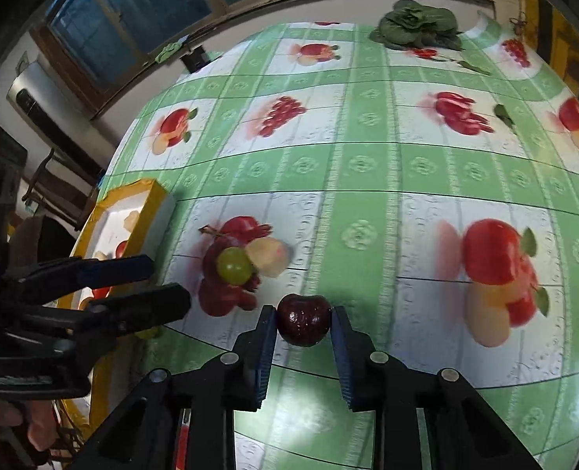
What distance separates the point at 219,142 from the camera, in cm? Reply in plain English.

Roughly 29.2 cm.

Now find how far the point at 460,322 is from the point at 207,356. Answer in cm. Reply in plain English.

Roughly 17.5 cm in a straight line.

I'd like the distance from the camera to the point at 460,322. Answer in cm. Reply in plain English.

I'd say 11.2 cm.

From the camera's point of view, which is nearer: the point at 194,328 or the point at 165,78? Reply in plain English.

Pretty sure it's the point at 194,328.

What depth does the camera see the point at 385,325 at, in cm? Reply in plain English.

I'd estimate 12.8 cm.

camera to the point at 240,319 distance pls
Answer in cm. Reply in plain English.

It's roughly 16.3 cm from the lens.

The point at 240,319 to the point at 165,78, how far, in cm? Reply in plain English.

It's about 161.3 cm.

